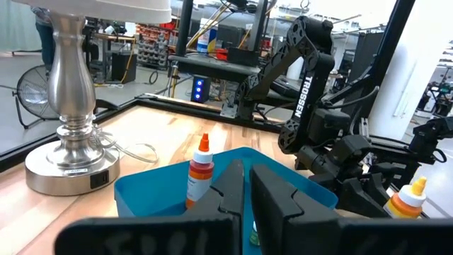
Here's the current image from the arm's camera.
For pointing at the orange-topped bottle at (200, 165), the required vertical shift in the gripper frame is down.
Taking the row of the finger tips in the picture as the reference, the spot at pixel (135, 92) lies above it.
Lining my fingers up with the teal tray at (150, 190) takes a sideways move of 0.119 meters left.
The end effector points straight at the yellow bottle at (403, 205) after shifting 0.231 meters right and 0.150 meters down.
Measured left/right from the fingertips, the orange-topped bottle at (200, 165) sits 0.050 meters left.
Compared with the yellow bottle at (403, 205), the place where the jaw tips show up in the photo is higher.
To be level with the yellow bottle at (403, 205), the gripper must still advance 0.163 meters.
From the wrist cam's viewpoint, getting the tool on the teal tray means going down.
